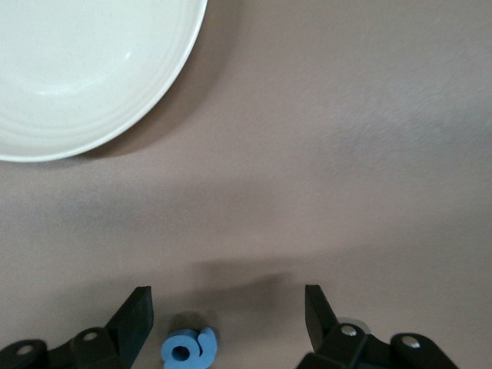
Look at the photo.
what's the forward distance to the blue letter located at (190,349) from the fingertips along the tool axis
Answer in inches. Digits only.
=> 0.4
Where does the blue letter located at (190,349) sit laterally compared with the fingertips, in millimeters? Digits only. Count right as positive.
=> -24
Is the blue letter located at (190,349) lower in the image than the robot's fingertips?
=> yes
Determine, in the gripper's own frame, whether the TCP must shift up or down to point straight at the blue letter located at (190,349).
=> down
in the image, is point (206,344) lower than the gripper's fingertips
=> yes
